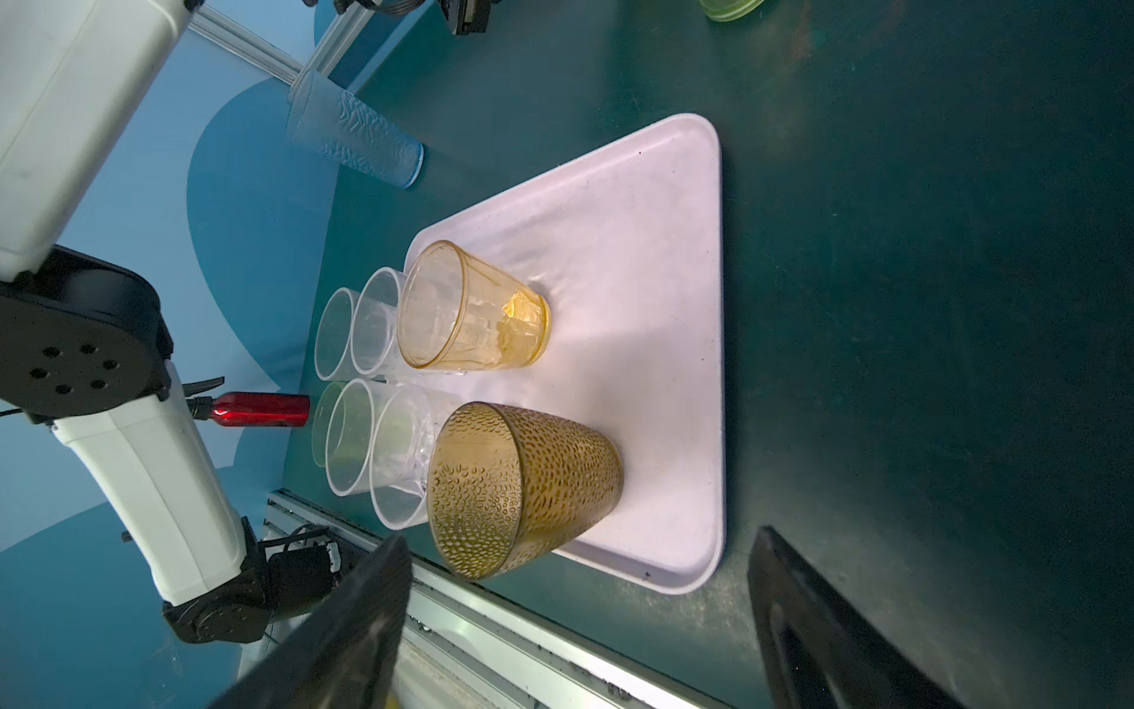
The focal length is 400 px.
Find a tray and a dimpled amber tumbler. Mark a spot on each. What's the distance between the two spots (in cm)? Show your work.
Tray: pixel (608, 230), depth ≈ 29.8 cm
Dimpled amber tumbler: pixel (525, 474), depth ≈ 17.6 cm
Offset in the image plane ≈ 13.6 cm
Depth offset = 29.8 − 17.6 = 12.2 cm
Straight-line distance = √(offset in the image plane² + depth offset²) = √(13.6² + 12.2²) = 18.3 cm
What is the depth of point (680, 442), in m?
0.23
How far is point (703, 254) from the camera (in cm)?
24.5
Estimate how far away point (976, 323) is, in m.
0.16
